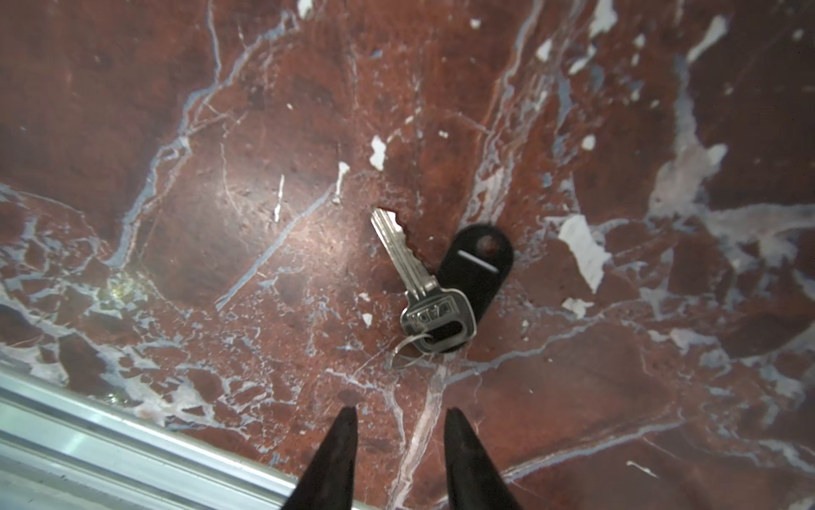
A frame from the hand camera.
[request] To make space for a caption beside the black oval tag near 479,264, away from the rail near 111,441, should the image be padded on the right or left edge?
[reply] right
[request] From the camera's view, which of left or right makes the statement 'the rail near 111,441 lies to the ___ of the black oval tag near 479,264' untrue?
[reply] right
